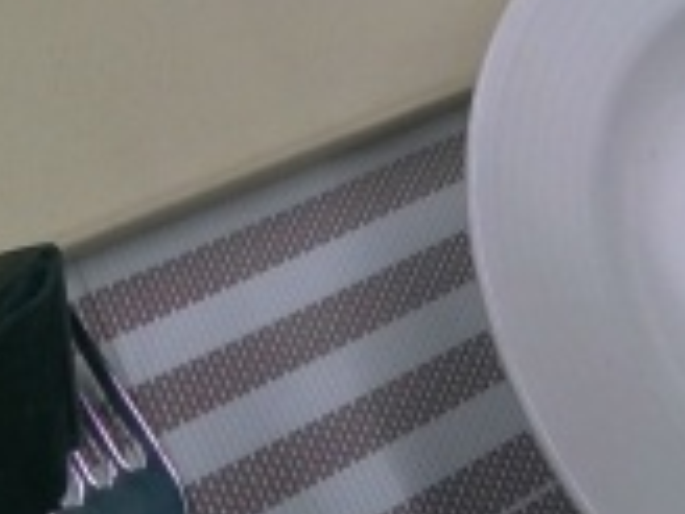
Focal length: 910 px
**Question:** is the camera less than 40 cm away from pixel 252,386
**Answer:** yes

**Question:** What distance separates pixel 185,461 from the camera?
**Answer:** approx. 18.2 cm

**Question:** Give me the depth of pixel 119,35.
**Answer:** approx. 21.7 cm

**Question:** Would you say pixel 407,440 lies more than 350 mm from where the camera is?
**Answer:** no

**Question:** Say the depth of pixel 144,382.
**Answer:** approx. 18.7 cm

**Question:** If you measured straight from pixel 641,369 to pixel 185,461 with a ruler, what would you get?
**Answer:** approx. 9.1 cm

